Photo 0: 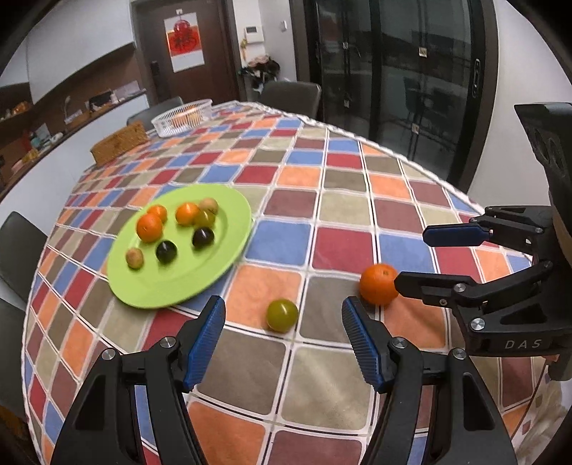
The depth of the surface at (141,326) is 19 centimetres.
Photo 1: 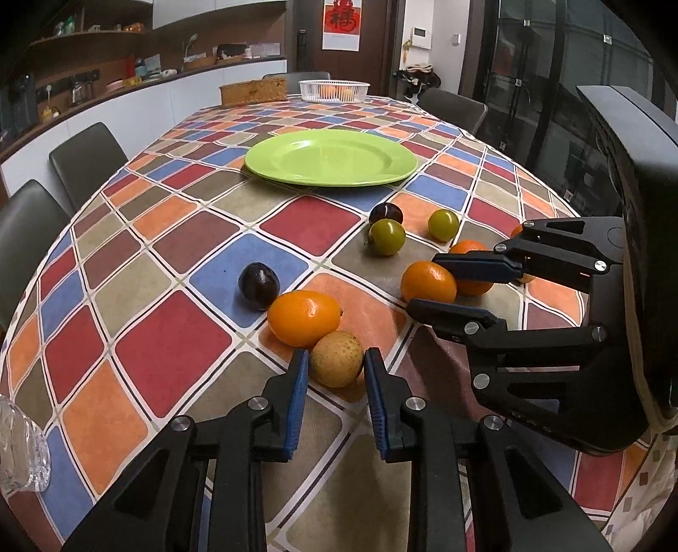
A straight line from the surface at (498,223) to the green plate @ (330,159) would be 22 centimetres long.
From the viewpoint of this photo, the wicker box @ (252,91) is 72 centimetres away.
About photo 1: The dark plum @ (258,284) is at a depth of 15 centimetres.
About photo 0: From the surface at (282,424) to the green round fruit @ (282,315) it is 10 centimetres.
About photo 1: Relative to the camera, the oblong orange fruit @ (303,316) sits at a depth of 13 centimetres.
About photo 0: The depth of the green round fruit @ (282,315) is 18 centimetres.
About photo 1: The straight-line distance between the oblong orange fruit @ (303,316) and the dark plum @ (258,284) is 4 centimetres.
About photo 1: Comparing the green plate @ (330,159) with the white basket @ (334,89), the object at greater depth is the white basket.
